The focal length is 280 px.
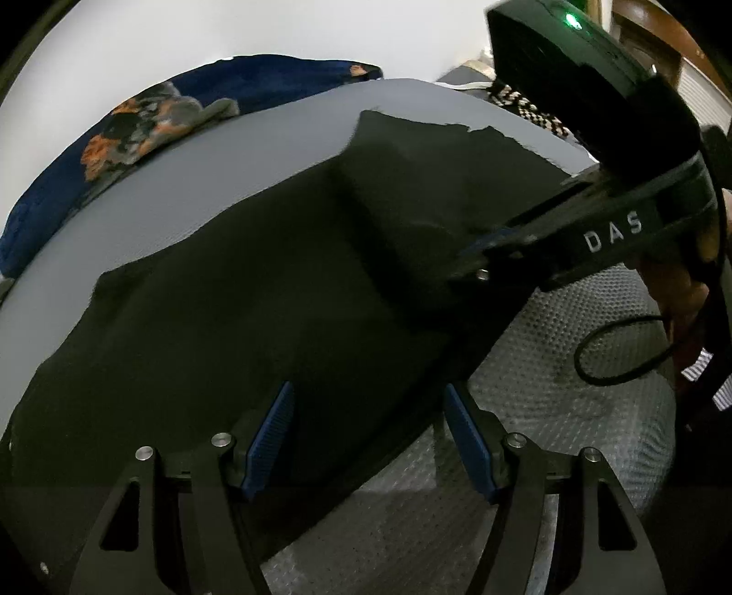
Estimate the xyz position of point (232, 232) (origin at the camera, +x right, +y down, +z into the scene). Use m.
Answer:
(-0.090, -0.052, 0.173)

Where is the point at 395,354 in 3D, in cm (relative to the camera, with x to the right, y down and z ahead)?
(1.6, 2.4, 14.9)

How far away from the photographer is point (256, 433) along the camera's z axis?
8.1 cm

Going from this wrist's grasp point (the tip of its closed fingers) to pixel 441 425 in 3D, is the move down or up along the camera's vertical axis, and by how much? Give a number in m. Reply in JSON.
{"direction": "down", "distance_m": 0.028}

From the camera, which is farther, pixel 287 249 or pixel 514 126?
pixel 514 126

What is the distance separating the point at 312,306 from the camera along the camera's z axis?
0.525ft

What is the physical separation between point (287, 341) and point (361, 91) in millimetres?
544

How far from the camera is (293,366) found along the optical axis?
142 millimetres

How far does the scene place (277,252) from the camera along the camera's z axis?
0.175 m

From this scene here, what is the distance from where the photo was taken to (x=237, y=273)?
0.543 feet

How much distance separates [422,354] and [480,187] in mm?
184

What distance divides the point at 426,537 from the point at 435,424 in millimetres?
64

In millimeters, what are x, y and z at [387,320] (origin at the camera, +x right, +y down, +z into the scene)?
(12, 6, 158)

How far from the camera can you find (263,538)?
103mm

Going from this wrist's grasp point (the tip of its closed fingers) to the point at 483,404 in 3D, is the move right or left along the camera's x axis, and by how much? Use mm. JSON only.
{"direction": "right", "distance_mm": 68}

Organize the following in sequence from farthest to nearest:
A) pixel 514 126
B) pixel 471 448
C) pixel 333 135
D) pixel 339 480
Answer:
pixel 514 126
pixel 333 135
pixel 339 480
pixel 471 448

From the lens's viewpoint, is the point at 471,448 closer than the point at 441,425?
Yes

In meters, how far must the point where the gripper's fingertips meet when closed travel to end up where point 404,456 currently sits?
0.046

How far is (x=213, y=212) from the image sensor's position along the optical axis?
9.14 inches

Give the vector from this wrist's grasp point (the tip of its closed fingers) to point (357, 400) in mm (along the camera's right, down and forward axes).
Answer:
(-4, 11, 7)

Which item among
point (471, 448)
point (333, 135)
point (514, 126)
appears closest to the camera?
point (471, 448)

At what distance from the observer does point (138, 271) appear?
17.3 centimetres

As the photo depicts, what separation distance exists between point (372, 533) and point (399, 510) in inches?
0.75

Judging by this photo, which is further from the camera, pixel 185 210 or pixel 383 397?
pixel 185 210

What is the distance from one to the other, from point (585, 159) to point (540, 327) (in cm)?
49.0

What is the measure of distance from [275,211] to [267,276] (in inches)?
1.95

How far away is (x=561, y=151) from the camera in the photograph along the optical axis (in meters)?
0.371
